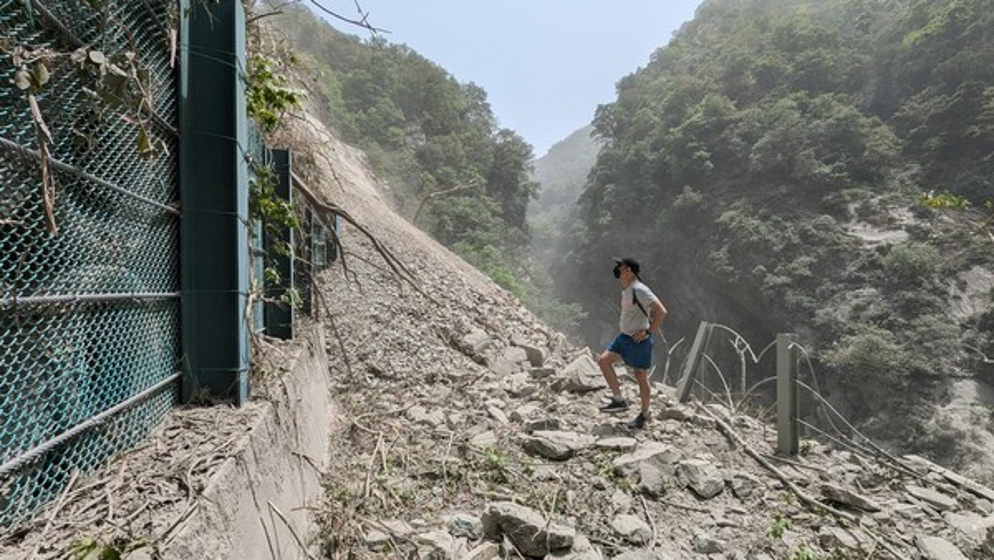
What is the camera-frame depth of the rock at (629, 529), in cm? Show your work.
Edge pixels: (613, 516), (649, 541)
Actual size parallel to the image plane ≈ 23.0 cm
Size in pixels = √((649 − 613)² + (541 − 516)²) = 44 px
Focal length ≈ 480 px
Distance = focal length × actual size / size in pixels = 480 × 23.0 / 44 = 250.9 cm
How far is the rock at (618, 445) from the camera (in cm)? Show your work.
Edge pixels: (594, 443), (636, 445)
Actual size parallel to the image plane ≈ 31.2 cm
Size in pixels = √((636 − 594)² + (445 − 443)²) = 42 px
Distance = focal length × actual size / size in pixels = 480 × 31.2 / 42 = 356.6 cm
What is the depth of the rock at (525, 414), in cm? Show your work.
Edge pixels: (511, 419), (539, 405)
Actual size parallel to the image plane ≈ 27.7 cm
Size in pixels = √((539 − 511)² + (419 − 405)²) = 31 px
Distance = focal length × actual size / size in pixels = 480 × 27.7 / 31 = 428.9 cm
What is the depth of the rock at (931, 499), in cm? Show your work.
Edge pixels: (906, 485), (955, 509)
Actual size parallel to the image plane ≈ 37.4 cm
Size in pixels = √((955 − 906)² + (509 − 485)²) = 55 px
Distance = focal length × actual size / size in pixels = 480 × 37.4 / 55 = 326.4 cm
